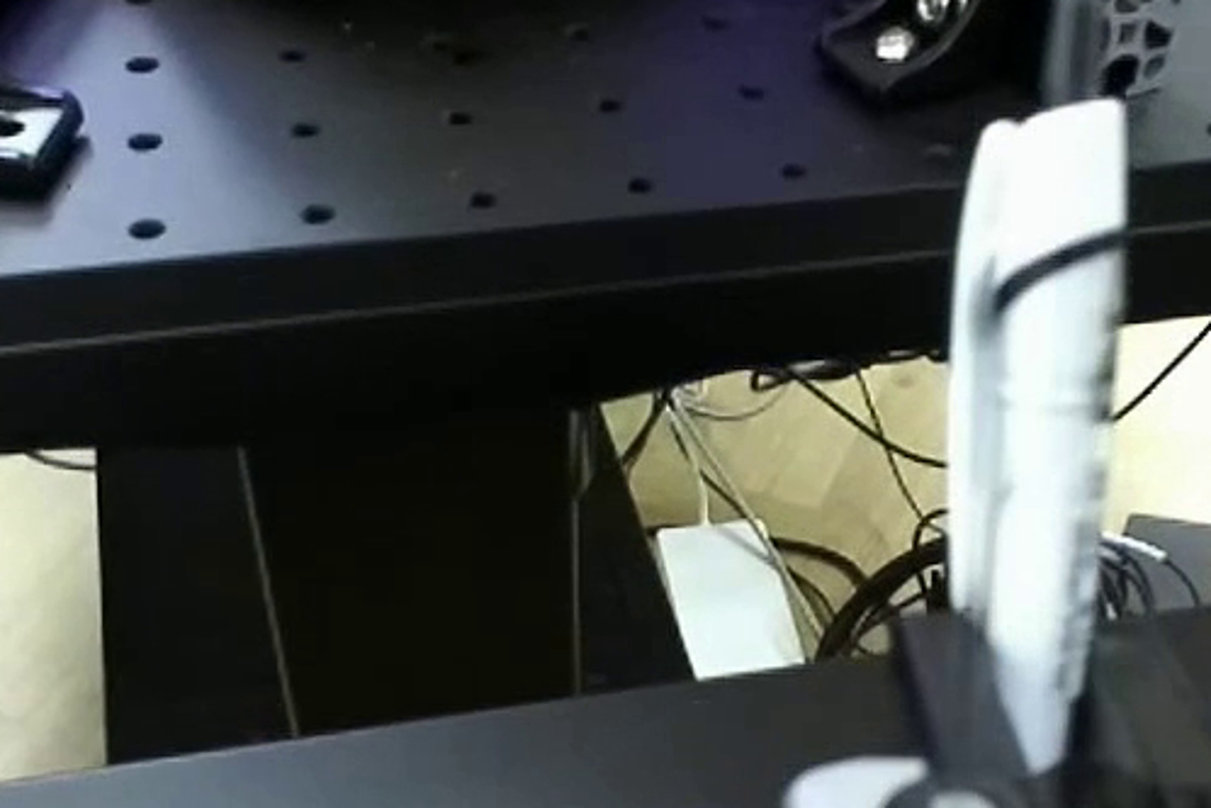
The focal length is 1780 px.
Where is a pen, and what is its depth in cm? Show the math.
Location: (1039, 407)
Edges: (949, 426), (1111, 438)
Apparent size = √((1111 - 949)² + (438 - 426)²) = 162 px
Actual size ≈ 1.5 cm
Depth = focal length · actual size / apparent size = 1780 · 1.5 / 162 = 16.5 cm
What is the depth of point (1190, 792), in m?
0.14
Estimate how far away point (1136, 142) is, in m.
0.35
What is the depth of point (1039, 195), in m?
0.15
